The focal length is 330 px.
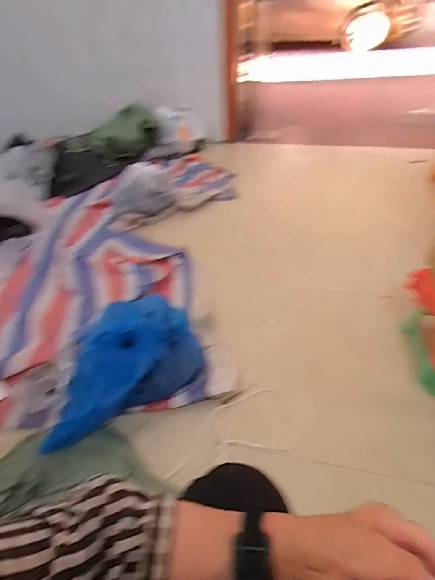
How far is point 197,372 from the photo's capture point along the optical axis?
0.929m

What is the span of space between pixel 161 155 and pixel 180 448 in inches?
72.24

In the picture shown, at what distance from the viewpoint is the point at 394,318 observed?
109.9cm

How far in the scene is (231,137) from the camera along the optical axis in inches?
90.20

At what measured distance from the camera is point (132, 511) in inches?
11.90

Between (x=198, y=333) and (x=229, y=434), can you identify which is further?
(x=198, y=333)

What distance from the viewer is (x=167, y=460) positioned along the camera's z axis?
85.6cm

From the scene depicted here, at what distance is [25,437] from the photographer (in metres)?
0.873

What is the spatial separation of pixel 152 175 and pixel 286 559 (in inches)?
62.66

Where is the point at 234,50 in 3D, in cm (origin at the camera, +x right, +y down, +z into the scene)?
(11.1, -156.7, 212.7)

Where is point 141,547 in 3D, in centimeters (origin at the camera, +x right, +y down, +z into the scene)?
(-6.7, 22.7, 28.7)

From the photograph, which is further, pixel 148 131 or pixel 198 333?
pixel 148 131

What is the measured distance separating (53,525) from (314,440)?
726mm

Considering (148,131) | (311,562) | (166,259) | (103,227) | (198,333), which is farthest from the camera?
(148,131)

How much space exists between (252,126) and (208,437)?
2.194 metres

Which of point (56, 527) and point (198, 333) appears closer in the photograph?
point (56, 527)

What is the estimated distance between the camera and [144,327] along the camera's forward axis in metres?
0.882

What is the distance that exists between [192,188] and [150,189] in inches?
8.61

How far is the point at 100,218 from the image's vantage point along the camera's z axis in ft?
5.203

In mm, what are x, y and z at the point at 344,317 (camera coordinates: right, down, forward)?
(441, 97, 1135)

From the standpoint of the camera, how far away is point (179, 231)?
171.8 centimetres

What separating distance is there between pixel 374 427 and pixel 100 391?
714 millimetres

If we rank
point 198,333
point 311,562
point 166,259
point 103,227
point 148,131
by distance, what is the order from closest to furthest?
point 311,562, point 198,333, point 166,259, point 103,227, point 148,131
